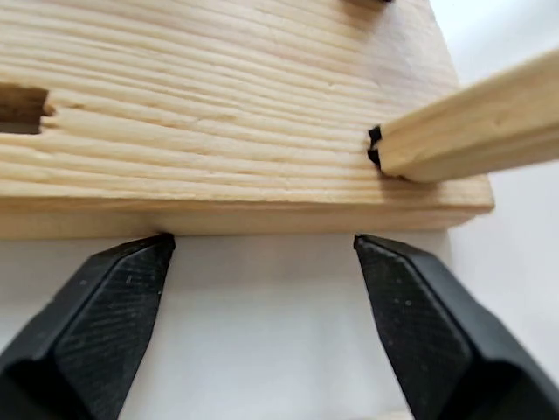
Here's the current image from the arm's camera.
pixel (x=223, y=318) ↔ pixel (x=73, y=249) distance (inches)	2
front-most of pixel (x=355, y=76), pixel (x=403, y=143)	pixel (x=403, y=143)
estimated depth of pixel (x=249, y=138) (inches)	3
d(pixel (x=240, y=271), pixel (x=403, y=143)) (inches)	3
